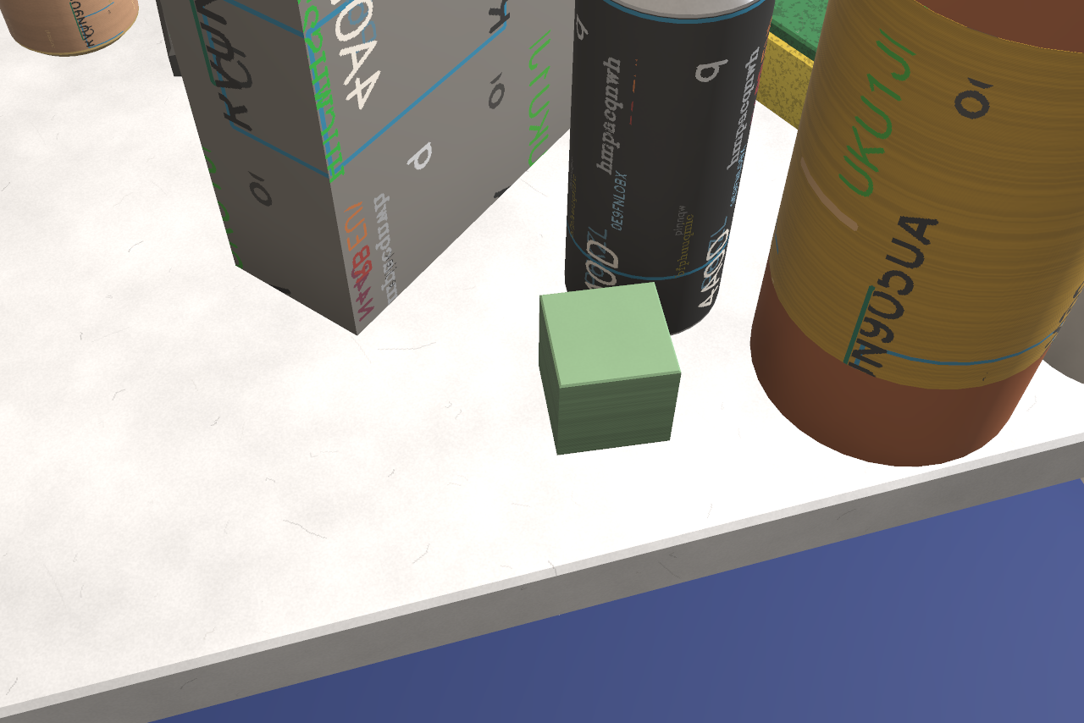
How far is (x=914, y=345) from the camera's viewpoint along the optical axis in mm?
318

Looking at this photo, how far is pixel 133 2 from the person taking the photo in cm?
48.7

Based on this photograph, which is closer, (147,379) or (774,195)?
(147,379)

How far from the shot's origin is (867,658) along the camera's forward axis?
0.99 m

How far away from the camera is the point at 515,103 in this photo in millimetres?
409

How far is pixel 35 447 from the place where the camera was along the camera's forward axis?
363mm

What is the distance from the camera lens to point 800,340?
346mm

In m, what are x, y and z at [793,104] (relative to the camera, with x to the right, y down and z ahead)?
(0.096, -0.099, 0.451)

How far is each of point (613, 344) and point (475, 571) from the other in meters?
0.08

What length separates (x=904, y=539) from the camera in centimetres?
106.1

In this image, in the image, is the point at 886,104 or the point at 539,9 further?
the point at 539,9

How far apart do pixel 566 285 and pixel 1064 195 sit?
170 mm

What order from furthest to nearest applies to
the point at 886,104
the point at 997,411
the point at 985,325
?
the point at 997,411 → the point at 985,325 → the point at 886,104

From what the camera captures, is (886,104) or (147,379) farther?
(147,379)

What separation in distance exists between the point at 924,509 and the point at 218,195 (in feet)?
0.82

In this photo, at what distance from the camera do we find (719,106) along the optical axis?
31.5cm

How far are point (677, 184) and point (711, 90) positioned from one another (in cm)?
3.3

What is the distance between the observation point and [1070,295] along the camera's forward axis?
1.032 feet

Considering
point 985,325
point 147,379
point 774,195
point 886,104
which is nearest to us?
point 886,104

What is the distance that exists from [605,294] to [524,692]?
67.9 cm

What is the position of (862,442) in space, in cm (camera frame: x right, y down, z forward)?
(9.8, 2.5, 35.7)

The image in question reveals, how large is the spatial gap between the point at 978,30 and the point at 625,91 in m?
0.10

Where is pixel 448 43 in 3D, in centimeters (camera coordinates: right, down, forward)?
(-2.8, -9.6, 35.5)
